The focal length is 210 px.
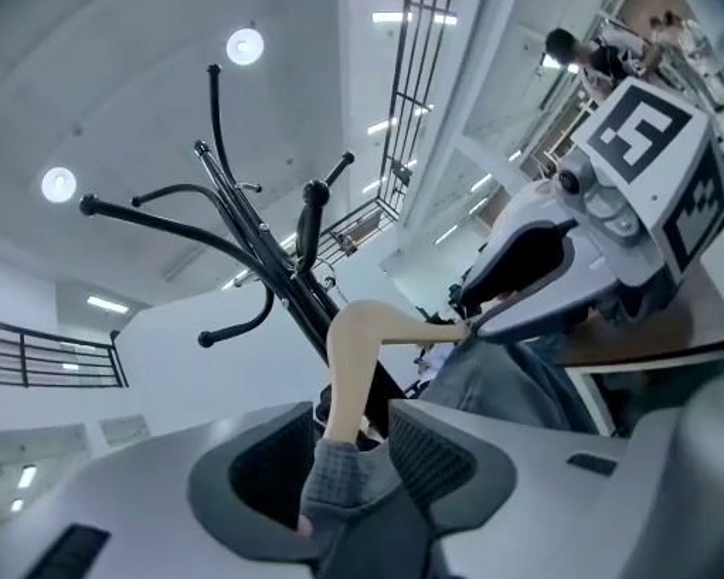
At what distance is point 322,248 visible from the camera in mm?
5038

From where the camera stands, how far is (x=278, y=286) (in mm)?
237

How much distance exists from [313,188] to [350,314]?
0.364ft

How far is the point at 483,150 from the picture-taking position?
2419mm

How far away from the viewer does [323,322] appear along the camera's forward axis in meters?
0.235

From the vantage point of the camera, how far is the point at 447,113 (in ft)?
8.223

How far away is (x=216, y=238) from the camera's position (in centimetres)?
21.3

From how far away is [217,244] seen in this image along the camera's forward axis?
214 millimetres

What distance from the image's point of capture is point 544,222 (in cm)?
12.8

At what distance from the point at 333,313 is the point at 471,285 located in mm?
151

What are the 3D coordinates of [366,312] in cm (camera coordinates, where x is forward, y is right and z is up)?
(19.7, 0.4, -2.1)

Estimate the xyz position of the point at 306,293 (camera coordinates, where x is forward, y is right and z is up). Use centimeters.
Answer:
(24.2, -6.4, -0.5)

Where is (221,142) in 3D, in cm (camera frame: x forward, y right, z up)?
(27.1, -22.4, 24.4)

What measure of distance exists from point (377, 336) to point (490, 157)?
10.746 feet

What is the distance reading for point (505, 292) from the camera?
174 millimetres
